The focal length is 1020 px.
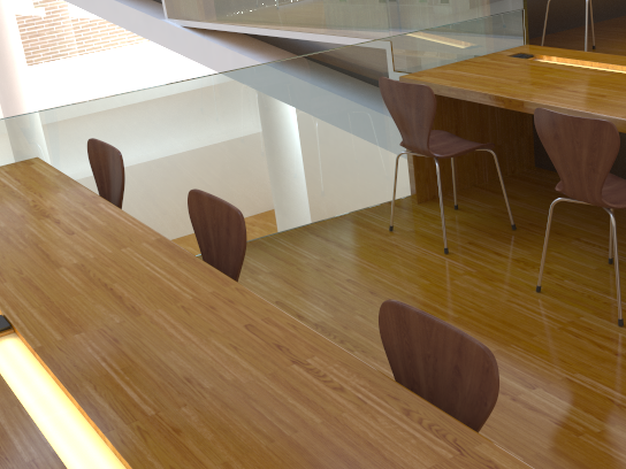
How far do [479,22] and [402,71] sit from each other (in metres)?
0.46

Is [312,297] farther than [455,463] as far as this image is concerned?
Yes

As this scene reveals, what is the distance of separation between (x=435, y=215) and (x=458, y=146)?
0.44 meters

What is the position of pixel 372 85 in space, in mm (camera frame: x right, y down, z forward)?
(272, -680, 4697)

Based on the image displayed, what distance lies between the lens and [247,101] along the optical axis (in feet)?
14.6

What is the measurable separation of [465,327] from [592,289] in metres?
0.52

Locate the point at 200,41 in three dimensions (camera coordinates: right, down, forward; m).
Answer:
(-0.84, -1.44, 7.74)

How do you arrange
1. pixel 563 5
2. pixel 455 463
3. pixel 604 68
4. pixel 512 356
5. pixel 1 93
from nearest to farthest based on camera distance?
pixel 455 463
pixel 512 356
pixel 604 68
pixel 563 5
pixel 1 93

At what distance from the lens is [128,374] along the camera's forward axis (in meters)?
2.15

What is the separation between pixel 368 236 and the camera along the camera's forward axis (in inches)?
177

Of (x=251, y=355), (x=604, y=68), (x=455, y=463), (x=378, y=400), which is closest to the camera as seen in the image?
(x=455, y=463)

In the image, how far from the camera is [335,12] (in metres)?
6.26

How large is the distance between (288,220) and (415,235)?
0.62 meters

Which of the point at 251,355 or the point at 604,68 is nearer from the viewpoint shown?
the point at 251,355

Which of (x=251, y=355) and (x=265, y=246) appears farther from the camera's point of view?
(x=265, y=246)

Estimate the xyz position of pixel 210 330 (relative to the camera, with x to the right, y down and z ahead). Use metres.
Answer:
(-0.23, 0.22, 2.30)

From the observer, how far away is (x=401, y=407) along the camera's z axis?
6.12 ft

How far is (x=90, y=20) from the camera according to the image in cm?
1519

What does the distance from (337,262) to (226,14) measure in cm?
363

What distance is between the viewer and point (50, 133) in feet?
13.6

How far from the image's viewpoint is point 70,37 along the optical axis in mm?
15106

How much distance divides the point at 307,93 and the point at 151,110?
72 cm

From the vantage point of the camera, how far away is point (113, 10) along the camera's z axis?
8910mm
